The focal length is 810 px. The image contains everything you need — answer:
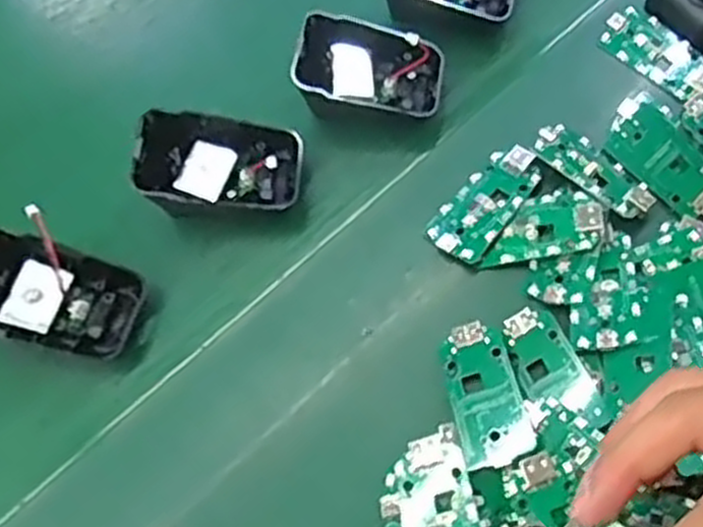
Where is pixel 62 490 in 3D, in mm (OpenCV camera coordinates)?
(-114, 94, 380)

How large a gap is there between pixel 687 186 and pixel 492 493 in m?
0.17

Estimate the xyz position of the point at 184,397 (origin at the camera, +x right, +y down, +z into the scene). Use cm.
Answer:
(-6.8, 5.9, 38.7)

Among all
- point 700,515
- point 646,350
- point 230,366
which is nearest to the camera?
point 700,515

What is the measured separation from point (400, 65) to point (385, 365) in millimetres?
152

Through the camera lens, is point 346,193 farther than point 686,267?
Yes

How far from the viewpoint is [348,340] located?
37.8 centimetres

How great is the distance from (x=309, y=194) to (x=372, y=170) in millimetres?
33

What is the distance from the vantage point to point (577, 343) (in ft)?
1.14

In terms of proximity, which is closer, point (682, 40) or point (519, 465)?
point (519, 465)

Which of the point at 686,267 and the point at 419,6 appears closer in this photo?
the point at 686,267

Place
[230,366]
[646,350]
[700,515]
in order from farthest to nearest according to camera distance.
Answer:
[230,366] → [646,350] → [700,515]

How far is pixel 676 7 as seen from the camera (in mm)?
391

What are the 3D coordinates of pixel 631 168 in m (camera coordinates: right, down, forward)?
(0.138, -0.047, 0.378)

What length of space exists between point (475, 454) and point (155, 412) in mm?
143

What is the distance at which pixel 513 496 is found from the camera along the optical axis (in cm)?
33.5

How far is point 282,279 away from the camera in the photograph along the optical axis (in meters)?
0.40

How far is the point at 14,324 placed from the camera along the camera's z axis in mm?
393

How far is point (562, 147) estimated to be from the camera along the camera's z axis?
383mm

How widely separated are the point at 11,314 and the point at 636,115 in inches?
11.67

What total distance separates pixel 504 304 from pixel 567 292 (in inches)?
1.17

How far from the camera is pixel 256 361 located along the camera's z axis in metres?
0.38

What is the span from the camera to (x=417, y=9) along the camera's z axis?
41.5cm
